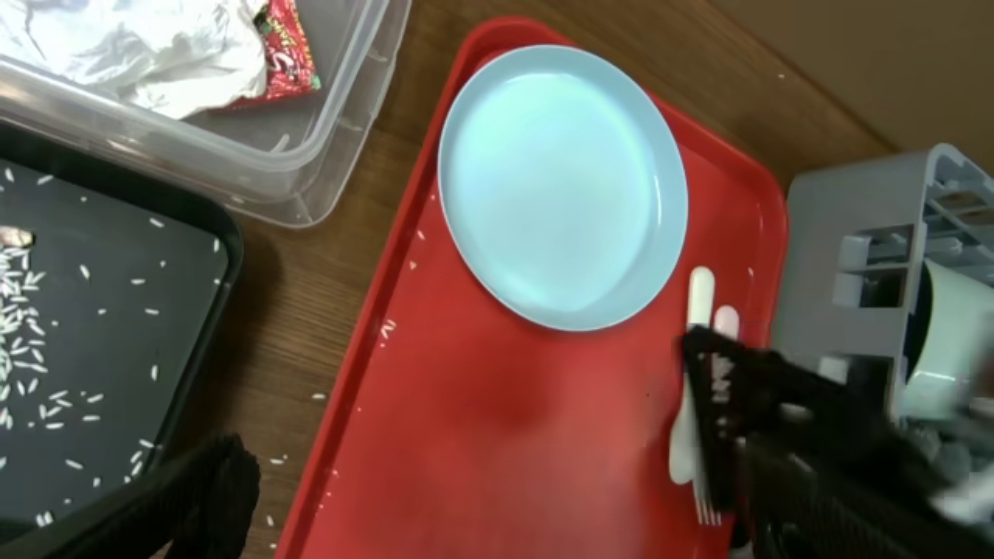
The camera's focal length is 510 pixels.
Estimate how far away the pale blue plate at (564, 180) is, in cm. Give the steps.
Real size ~ 18.6 cm
Opposite edges: (528, 49), (597, 327)
Size in pixels = sqrt((597 - 528)**2 + (327 - 49)**2) = 286 px
Depth = focal length * real size / size in pixels = 510 * 18.6 / 286 = 33.2 cm
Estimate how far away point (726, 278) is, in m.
0.397
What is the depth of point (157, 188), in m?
0.225
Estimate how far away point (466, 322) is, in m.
0.308
